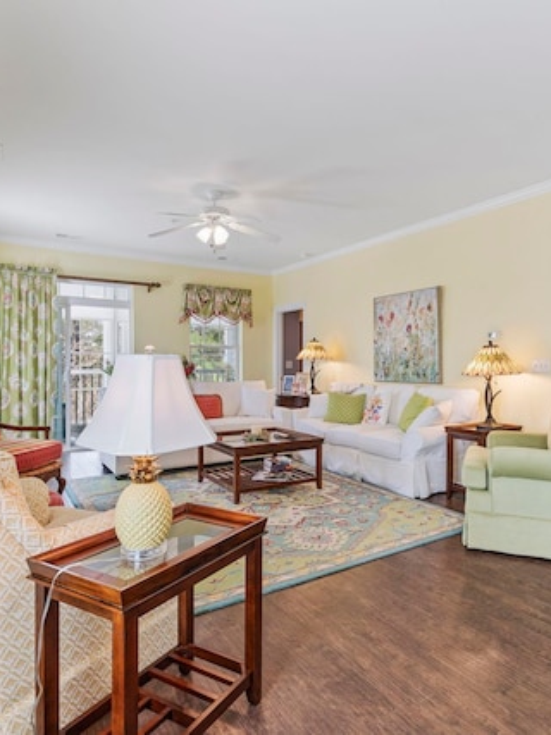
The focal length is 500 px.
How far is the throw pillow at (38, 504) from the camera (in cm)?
205.1
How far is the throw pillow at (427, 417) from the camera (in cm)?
430.5
